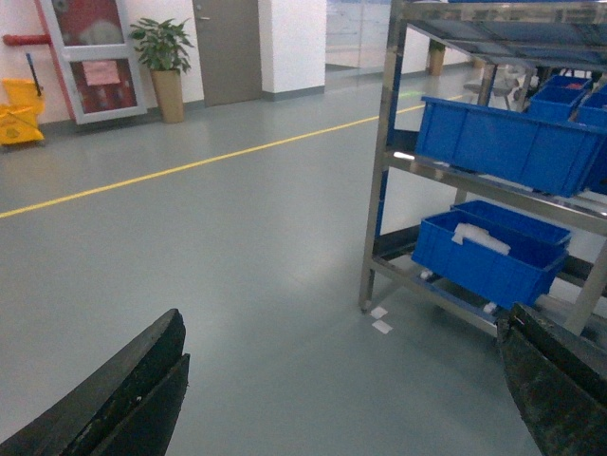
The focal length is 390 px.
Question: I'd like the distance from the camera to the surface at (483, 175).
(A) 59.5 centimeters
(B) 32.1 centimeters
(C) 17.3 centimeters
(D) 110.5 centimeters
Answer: D

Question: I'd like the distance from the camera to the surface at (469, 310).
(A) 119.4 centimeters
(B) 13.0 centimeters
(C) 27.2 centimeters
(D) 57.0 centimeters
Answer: A

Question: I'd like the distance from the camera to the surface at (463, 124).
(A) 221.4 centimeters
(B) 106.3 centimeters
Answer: B

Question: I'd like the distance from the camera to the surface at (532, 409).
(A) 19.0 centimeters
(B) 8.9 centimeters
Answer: B

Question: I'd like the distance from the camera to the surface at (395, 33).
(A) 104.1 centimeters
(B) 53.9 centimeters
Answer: A

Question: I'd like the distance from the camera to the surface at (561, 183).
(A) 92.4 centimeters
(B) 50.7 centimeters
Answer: A

